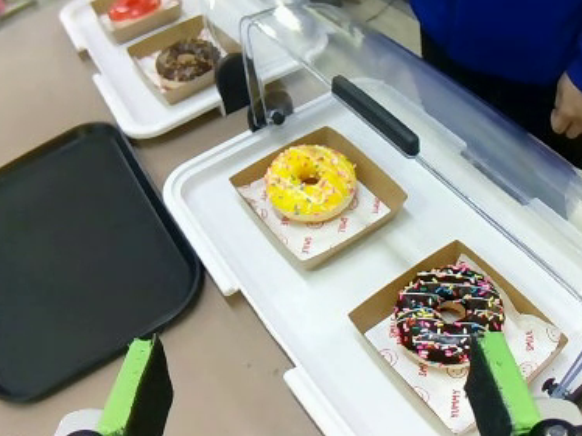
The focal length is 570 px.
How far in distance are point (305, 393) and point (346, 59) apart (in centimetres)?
41.9

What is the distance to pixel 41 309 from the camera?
609 mm

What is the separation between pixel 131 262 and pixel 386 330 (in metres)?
0.305

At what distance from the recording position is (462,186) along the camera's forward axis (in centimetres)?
57.5

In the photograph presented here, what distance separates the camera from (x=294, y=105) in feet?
2.382

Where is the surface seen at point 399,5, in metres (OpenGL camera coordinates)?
(0.435, 0.871, -2.187)

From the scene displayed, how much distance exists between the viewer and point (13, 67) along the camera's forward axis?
950mm

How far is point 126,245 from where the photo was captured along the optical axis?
0.650 m

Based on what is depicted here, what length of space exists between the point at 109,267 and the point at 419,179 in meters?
0.360

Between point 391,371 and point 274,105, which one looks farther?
point 274,105

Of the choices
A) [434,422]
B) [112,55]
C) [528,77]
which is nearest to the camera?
[434,422]

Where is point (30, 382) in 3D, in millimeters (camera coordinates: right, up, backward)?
(-280, -177, -549)

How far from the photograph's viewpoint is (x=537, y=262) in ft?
1.632

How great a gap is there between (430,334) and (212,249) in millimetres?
249

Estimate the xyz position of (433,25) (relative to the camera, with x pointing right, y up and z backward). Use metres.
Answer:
(0.183, 0.249, -0.692)

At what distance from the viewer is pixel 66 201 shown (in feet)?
2.317

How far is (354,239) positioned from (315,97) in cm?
24.6

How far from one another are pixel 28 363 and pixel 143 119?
0.369m

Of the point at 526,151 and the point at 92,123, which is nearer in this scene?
the point at 526,151

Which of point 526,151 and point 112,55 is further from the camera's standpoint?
point 112,55

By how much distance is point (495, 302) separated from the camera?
0.462 metres

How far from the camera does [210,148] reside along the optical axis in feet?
2.403

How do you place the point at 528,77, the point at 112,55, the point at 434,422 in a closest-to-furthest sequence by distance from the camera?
the point at 434,422 < the point at 528,77 < the point at 112,55
